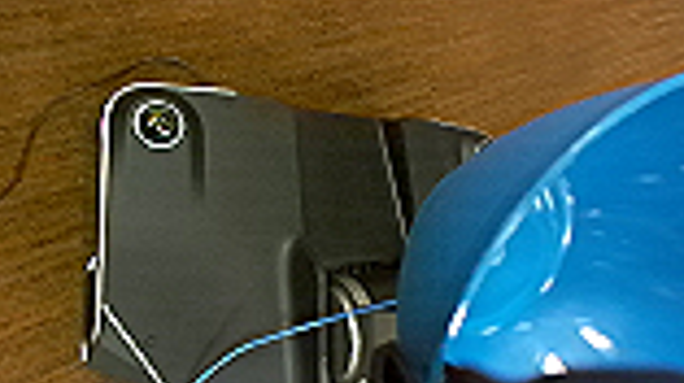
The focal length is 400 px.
More than 0.5 metres between the camera and the point at [58, 28]?
(A) Yes (B) No

A

The point at [45, 71] or the point at [185, 241], farther from camera?
(A) the point at [45, 71] (B) the point at [185, 241]

A

Check which of the point at [128, 258] and the point at [324, 250] is farther from the camera.
(A) the point at [128, 258] (B) the point at [324, 250]

B

Please tell me the depth of the point at [185, 137] as seen from the camera.
(A) 0.23 metres (B) 0.47 metres

B

Can you tell how far the point at [281, 71] is from the camera?
(A) 0.41 metres (B) 0.85 metres (C) 0.59 metres (D) 1.23 metres

B

how far is the point at [185, 241] from the point at [45, 71] in real life
(A) 2.27 metres (B) 1.36 metres (C) 0.82 metres (D) 0.49 metres

D

